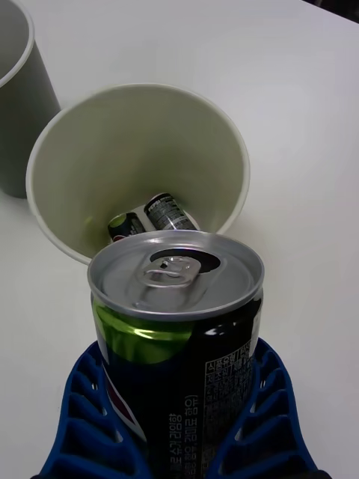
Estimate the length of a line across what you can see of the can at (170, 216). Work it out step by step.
Real span ≈ 4.8 cm
Opposite edges: (155, 228), (181, 208)
Span in pixels = √((181 - 155)² + (228 - 208)²) = 33 px
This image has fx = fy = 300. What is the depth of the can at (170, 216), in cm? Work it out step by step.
Depth = focal length × real span / span in pixels = 300 × 4.8 / 33 = 43.6 cm
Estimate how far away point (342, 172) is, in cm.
52.3
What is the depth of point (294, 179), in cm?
52.0
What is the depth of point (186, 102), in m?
0.309
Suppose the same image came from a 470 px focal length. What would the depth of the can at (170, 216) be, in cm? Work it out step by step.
Depth = focal length × real span / span in pixels = 470 × 4.8 / 33 = 68.4 cm
